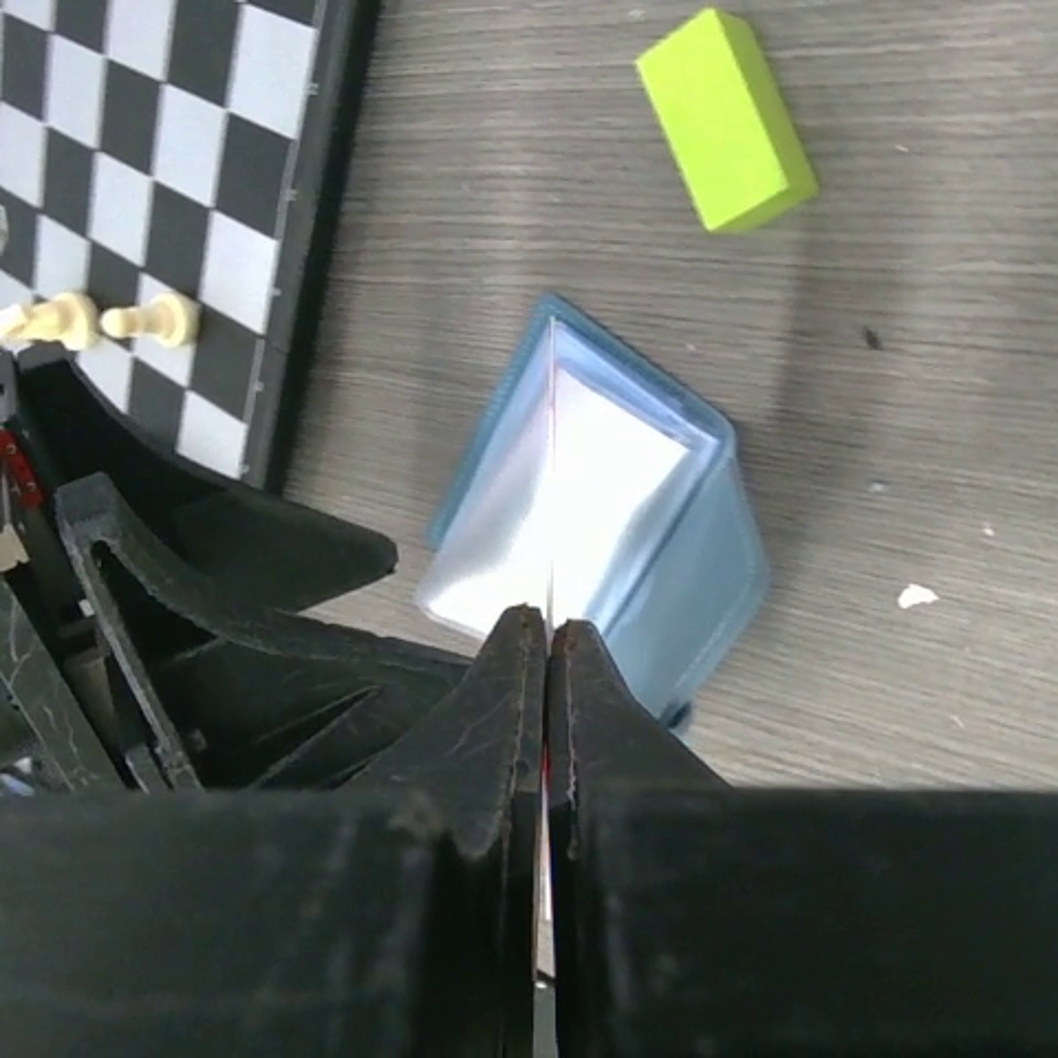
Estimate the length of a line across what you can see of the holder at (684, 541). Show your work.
Real size ~ 11.2 cm
Opposite edges: (471, 446), (765, 593)
Size in pixels = sqrt((765 - 471)**2 + (593 - 446)**2) = 329 px
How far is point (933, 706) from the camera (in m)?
0.27
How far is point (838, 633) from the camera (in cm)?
28.2
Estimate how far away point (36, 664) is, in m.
0.20
